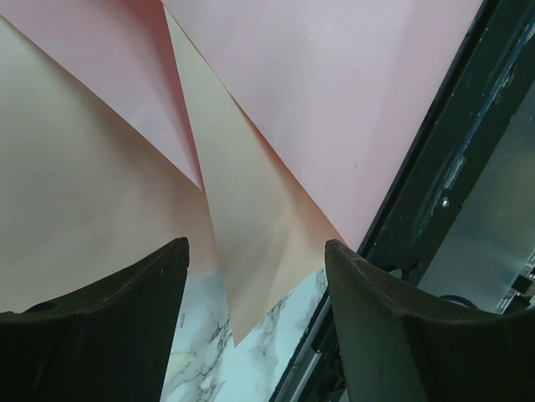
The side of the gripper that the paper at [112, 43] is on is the left.
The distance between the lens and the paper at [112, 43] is 14 cm.
